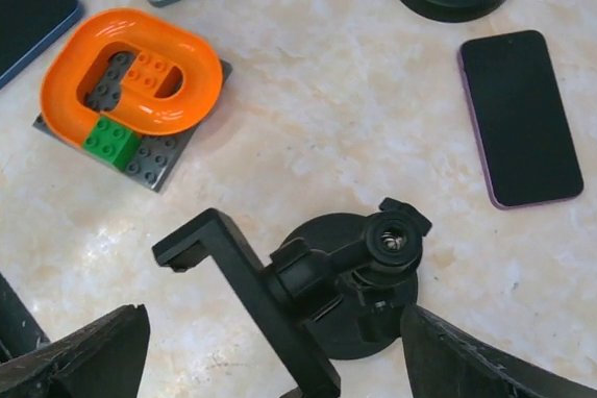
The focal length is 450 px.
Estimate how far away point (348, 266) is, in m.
0.150
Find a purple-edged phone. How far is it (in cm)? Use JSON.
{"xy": [519, 117], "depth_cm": 36.1}
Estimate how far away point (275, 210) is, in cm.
36.8
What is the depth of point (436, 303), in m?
0.345
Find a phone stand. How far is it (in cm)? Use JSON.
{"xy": [331, 281], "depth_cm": 14.5}
